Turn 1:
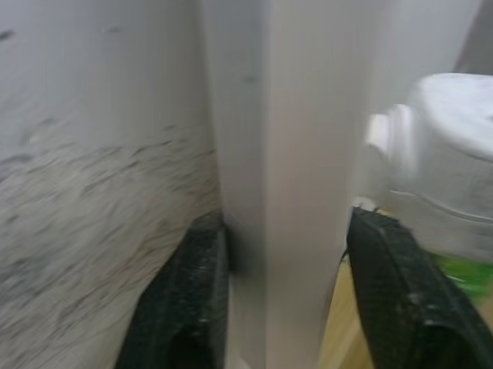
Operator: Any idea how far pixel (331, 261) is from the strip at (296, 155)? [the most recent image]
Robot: 0.031 m
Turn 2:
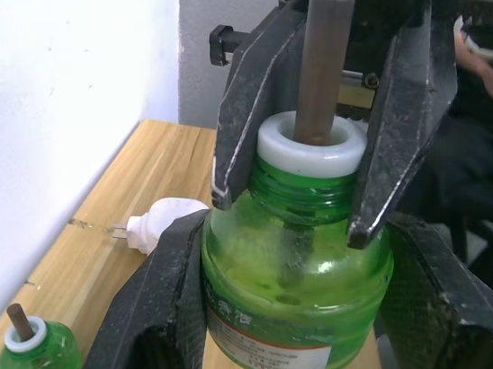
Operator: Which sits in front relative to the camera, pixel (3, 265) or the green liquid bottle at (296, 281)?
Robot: the green liquid bottle at (296, 281)
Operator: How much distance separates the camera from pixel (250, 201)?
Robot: 0.070 m
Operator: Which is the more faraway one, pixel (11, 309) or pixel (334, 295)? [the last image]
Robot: pixel (11, 309)
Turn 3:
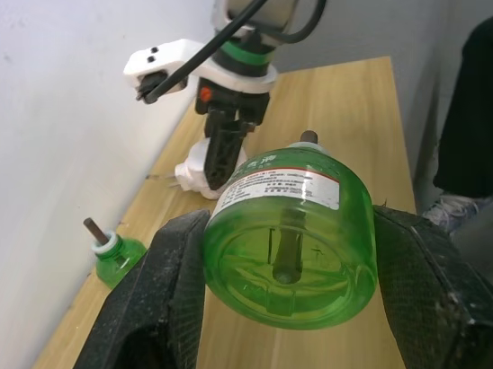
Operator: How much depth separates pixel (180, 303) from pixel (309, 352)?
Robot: 0.166 m
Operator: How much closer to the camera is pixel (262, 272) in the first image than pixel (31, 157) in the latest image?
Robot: 0.217 m
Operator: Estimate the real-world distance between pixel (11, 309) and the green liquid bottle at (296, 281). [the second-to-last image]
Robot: 0.196 m
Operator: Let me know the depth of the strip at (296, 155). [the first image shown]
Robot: 0.066 m
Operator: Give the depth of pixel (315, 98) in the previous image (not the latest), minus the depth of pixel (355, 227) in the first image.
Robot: -0.021 m
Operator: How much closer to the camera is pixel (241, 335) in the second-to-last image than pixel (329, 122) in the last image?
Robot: 0.330 m
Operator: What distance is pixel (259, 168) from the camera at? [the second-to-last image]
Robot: 0.067 m
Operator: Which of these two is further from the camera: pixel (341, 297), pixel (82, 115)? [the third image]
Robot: pixel (82, 115)
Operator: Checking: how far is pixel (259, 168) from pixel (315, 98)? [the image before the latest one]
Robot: 0.016 m
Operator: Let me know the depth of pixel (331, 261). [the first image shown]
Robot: 0.083 m
